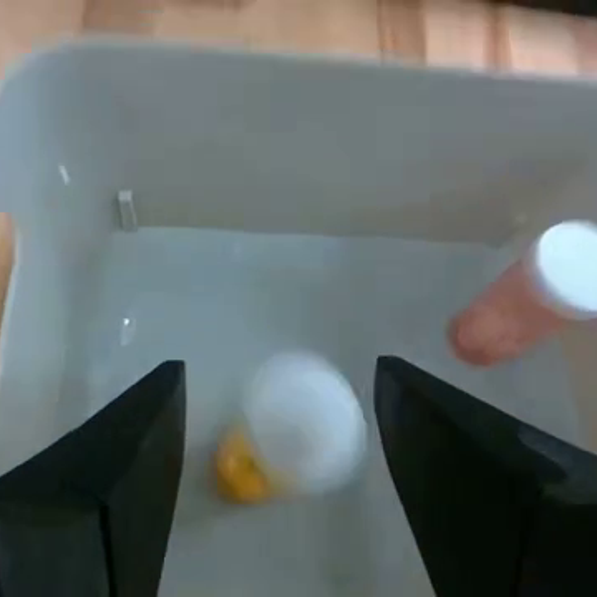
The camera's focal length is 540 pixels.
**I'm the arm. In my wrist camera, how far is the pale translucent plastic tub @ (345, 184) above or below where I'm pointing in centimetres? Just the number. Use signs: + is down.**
-2.7

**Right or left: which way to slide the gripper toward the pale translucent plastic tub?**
right

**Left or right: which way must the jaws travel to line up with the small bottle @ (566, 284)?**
right

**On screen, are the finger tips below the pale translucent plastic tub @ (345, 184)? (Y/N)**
Y.

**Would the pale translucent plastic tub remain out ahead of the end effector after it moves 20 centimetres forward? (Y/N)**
N.

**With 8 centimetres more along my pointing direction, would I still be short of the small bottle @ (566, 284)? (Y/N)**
N.

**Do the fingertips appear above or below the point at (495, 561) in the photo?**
Above.

